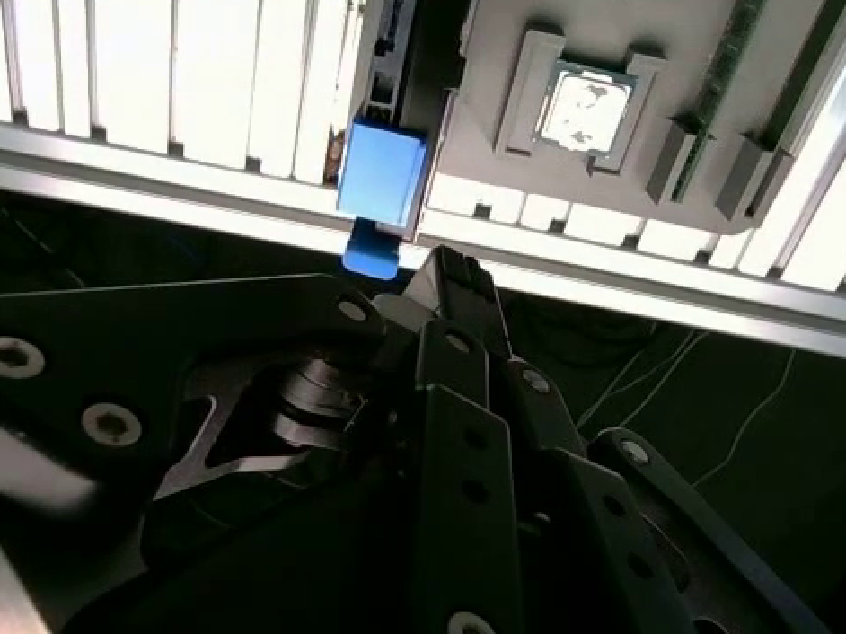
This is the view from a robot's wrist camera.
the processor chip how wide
About 3.6 centimeters

